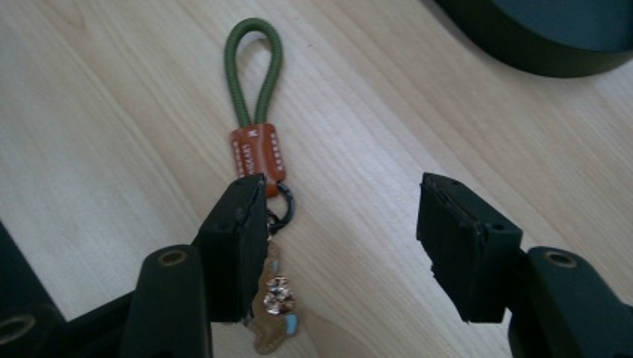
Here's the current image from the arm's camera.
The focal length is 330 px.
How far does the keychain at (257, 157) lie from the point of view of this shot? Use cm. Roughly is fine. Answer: 17 cm.
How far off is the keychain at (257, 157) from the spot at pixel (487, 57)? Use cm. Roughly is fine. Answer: 15 cm.
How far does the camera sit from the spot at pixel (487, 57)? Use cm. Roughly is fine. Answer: 20 cm.
